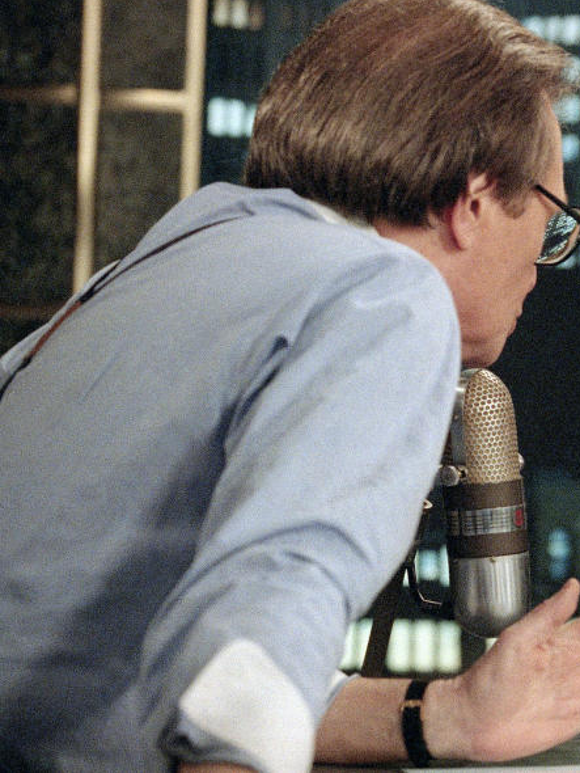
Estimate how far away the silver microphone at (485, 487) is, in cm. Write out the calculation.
Edge pixels: (475, 369), (495, 637)
Physical span parallel to the image plane ≈ 18.6 cm
Apparent span = √((495 − 475)² + (637 − 369)²) = 269 px
Focal length ≈ 3660 px
Depth = focal length × physical span / apparent span = 3660 × 18.6 / 269 = 253.1 cm
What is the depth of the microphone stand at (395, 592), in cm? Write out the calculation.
Edge pixels: (441, 507), (359, 671)
Physical span parallel to the image plane ≈ 12.9 cm
Apparent span = √((441 − 359)² + (671 − 507)²) = 183 px
Depth = focal length × physical span / apparent span = 3660 × 12.9 / 183 = 258.0 cm
